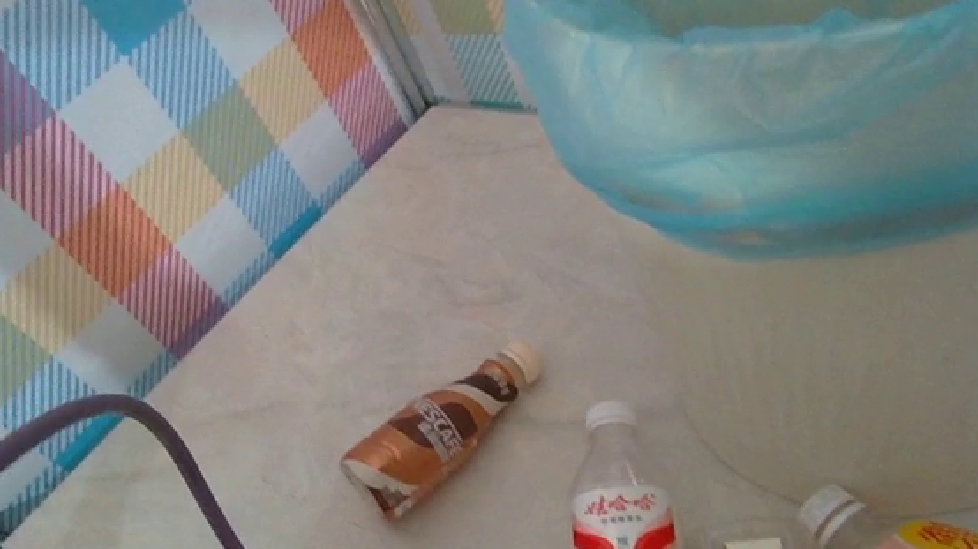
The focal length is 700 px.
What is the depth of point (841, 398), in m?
0.29
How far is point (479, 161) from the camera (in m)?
0.76
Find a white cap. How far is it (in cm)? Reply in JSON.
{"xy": [834, 503], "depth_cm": 34.3}
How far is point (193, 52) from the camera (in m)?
0.73
